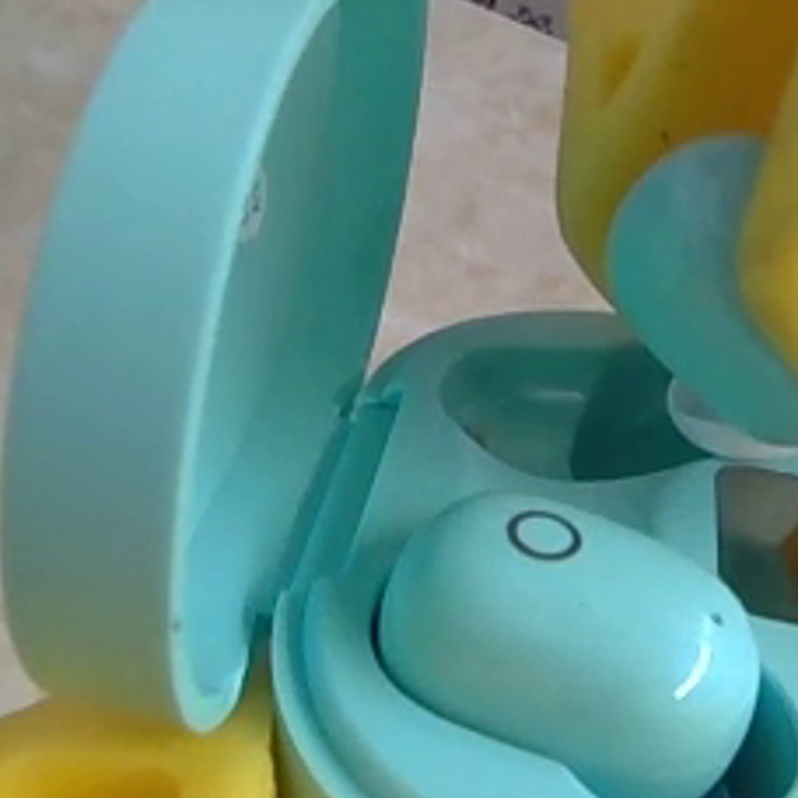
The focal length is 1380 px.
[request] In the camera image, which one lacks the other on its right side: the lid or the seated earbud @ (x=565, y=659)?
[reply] the seated earbud
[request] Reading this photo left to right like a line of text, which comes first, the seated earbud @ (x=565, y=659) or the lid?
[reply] the lid
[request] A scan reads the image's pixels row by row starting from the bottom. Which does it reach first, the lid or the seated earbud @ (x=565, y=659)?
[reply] the seated earbud
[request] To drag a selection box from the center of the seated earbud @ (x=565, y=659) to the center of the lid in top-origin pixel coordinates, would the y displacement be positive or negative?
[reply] negative
